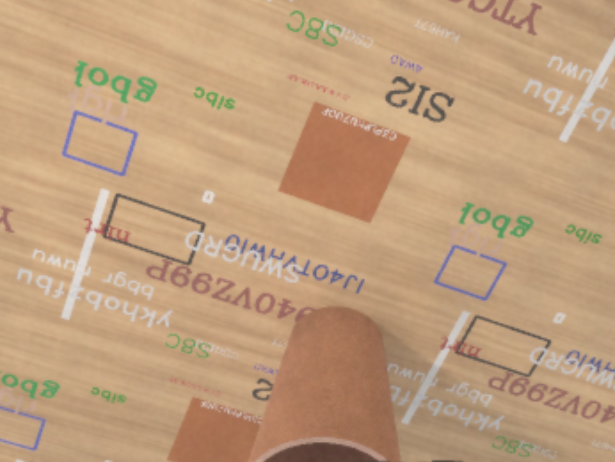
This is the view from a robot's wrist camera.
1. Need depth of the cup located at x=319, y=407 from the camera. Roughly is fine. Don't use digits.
Forty-one centimetres.
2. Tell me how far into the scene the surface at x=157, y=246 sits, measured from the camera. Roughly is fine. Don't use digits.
Forty-eight centimetres.
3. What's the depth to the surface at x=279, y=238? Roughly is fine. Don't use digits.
Forty-seven centimetres.
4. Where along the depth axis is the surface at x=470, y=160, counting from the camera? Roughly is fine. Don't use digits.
Forty-four centimetres.
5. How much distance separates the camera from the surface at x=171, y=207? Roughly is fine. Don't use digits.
Forty-six centimetres.
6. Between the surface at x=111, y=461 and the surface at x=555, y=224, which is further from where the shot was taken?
The surface at x=111, y=461.
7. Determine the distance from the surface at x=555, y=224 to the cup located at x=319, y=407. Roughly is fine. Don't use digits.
Fifteen centimetres.
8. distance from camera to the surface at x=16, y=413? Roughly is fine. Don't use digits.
Fifty-four centimetres.
